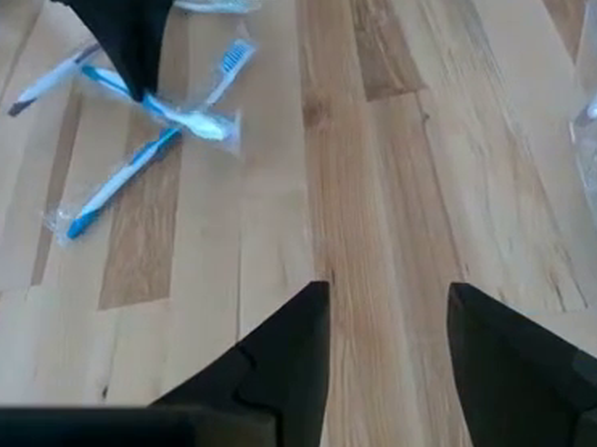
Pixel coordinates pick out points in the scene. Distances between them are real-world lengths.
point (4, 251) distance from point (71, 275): 6.4 centimeters
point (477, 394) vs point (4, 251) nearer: point (477, 394)
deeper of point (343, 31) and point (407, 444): point (343, 31)
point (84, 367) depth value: 30.3 centimeters
